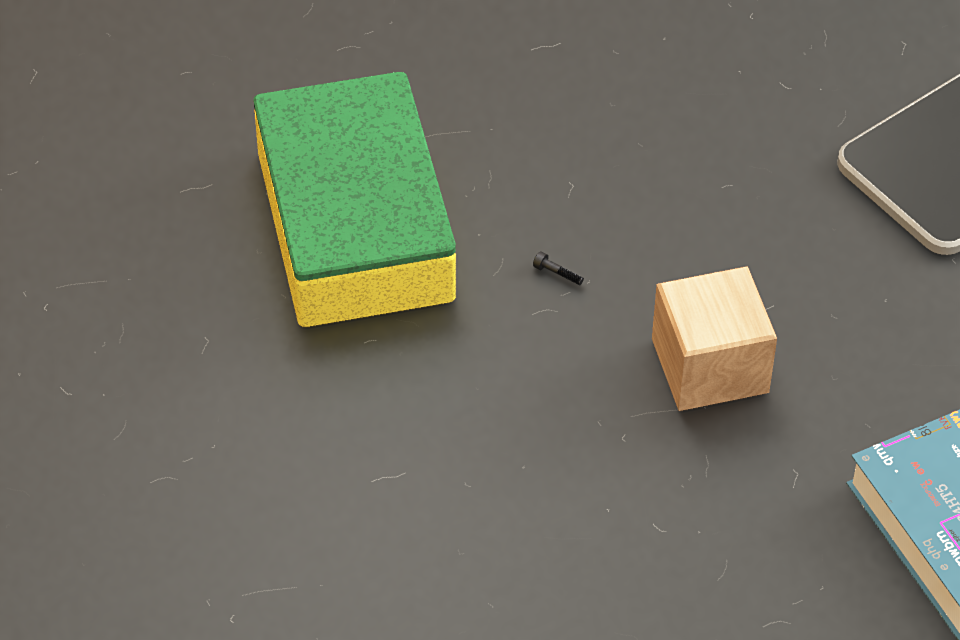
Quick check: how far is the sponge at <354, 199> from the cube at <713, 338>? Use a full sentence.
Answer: The estimated distance from the cube at <713, 338> to the sponge at <354, 199> is 0.167 m.
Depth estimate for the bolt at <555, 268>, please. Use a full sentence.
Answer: The camera sees the bolt at <555, 268> at a depth of 1.182 m.
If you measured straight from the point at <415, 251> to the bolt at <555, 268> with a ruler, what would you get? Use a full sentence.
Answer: The estimated distance from the bolt at <555, 268> to the point at <415, 251> is 0.070 m.
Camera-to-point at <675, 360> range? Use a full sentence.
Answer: Along the camera's viewing axis, the point at <675, 360> is 1.127 m out.
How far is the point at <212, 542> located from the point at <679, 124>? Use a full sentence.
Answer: distance from the point at <212, 542> to the point at <679, 124> is roughly 0.304 m
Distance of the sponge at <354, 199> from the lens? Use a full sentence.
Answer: The camera sees the sponge at <354, 199> at a depth of 1.164 m.
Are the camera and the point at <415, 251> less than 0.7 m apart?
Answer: No.
